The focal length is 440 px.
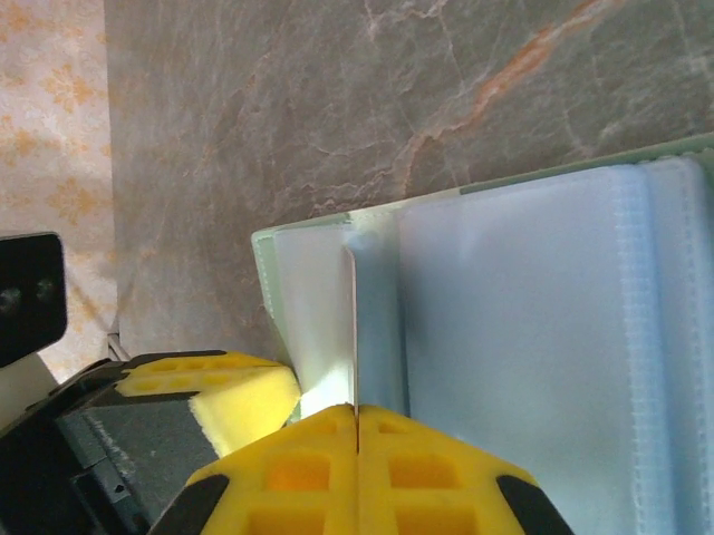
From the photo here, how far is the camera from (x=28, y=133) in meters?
0.525

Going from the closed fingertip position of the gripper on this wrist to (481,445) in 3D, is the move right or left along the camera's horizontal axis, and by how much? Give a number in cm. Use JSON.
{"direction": "right", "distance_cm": 2.6}

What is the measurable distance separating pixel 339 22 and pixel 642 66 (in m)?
0.099

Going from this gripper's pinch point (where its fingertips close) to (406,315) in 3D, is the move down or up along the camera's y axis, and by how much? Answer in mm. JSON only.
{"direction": "up", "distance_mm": 22}

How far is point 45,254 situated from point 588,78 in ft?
0.584

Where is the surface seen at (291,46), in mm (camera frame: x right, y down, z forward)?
(-27, -84, 168)

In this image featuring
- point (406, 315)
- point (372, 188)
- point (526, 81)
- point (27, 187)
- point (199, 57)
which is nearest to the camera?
point (526, 81)

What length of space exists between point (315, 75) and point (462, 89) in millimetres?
70

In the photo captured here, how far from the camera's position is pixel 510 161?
0.317 ft

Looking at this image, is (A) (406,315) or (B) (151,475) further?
(B) (151,475)

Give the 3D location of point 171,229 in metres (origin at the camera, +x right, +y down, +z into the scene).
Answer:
(-0.139, -0.025, 0.317)

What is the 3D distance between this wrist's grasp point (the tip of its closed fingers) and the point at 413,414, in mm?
26

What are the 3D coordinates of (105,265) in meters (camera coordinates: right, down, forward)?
(-0.348, 0.003, 0.589)

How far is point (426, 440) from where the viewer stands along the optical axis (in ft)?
0.244

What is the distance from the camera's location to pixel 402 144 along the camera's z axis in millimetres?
123

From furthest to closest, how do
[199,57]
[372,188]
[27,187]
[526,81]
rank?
[27,187], [199,57], [372,188], [526,81]

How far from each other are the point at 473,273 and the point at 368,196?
0.053 meters

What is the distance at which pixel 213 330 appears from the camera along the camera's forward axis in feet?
0.842

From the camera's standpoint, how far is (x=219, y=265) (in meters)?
0.244

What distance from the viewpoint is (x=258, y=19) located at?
189 mm

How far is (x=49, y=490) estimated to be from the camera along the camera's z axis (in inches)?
5.37

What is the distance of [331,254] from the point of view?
0.435 ft

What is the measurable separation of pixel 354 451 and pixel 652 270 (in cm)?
5.5

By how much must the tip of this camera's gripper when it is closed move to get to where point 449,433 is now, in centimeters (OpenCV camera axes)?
(2.1, 0.6, 1.1)

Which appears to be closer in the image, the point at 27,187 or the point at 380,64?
the point at 380,64

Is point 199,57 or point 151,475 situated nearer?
point 151,475

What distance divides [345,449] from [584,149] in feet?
0.232
